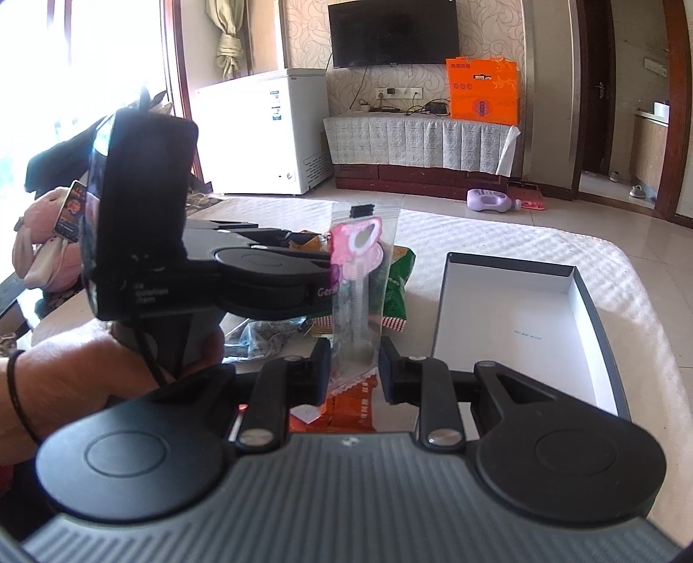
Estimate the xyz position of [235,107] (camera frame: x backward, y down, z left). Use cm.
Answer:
(-191.3, -109.4, 81.9)

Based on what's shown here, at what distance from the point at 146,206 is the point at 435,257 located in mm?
403

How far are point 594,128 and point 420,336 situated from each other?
3.620 meters

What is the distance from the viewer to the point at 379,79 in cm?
206.0

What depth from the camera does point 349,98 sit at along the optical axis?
222.4 centimetres

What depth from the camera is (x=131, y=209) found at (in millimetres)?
98

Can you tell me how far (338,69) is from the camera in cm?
212.4

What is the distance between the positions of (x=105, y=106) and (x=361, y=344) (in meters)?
2.430

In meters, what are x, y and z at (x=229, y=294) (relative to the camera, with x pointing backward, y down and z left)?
(-0.123, 0.011, 0.050)

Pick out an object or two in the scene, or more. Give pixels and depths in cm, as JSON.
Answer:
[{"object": "box", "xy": [511, 328], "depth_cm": 30.9}, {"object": "desk", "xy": [497, 234], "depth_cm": 50.2}]

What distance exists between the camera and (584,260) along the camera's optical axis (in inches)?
16.14

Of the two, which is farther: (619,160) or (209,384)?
(619,160)

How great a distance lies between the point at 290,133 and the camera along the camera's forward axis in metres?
1.873

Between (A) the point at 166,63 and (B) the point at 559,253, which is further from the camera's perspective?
(A) the point at 166,63

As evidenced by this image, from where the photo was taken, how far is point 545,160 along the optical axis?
1.844 metres

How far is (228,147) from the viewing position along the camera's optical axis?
6.968ft

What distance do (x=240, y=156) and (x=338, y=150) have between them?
711 mm

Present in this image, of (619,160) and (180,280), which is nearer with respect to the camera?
(180,280)
